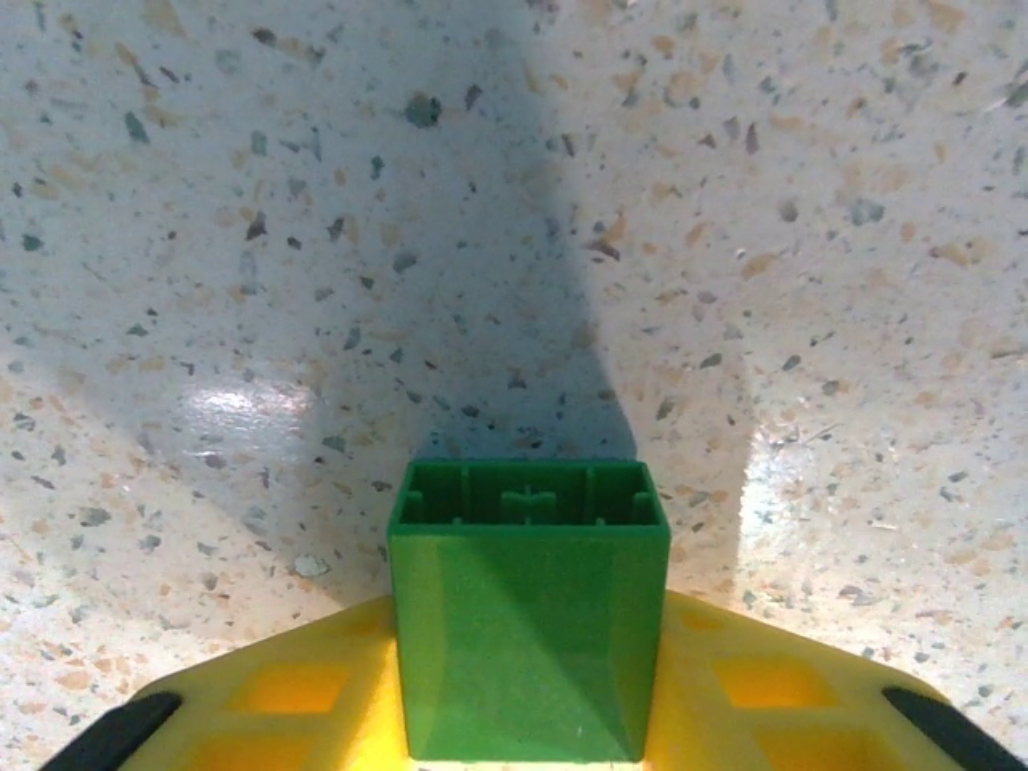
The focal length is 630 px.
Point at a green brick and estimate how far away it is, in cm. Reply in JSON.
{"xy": [530, 566], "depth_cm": 7.0}
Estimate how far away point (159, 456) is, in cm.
8.2
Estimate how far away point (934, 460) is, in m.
0.083
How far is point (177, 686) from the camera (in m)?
0.065
